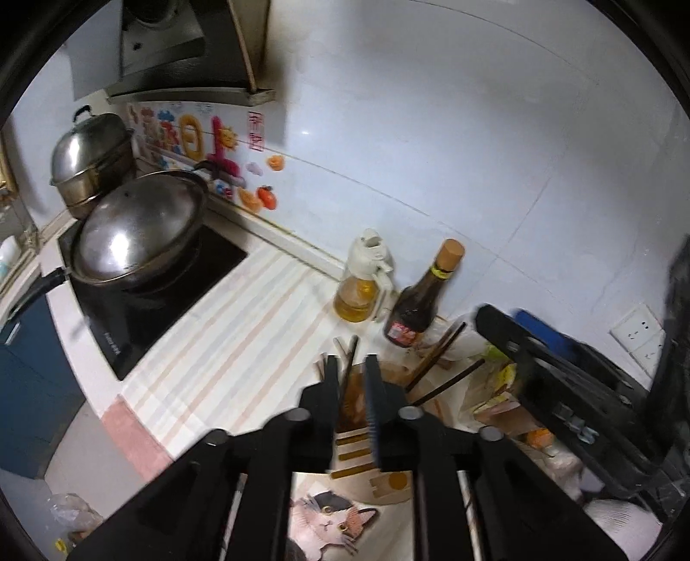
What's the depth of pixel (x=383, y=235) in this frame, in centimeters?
43.0 cm
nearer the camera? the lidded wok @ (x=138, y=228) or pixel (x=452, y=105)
Pixel (x=452, y=105)
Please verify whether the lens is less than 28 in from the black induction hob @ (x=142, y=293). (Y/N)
Y
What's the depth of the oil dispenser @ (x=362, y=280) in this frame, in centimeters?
41.4 cm
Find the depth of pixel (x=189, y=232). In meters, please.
0.396 m
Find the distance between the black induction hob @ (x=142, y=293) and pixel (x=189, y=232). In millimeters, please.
153 mm
